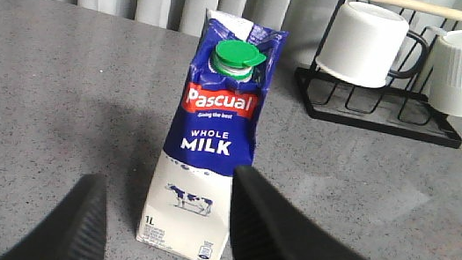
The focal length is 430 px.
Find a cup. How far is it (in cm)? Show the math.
Location: (367, 33)
Opposite edges: (330, 28), (418, 70)
Span in the image = sqrt((418 - 330)**2 + (70 - 28)**2) = 98 px
Actual span ~ 12.5 cm
Distance from the camera = focal length * actual span / span in the image = 430 * 12.5 / 98 = 54.8 cm
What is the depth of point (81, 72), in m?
0.59
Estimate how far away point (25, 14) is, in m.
0.69
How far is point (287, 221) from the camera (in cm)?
8.7
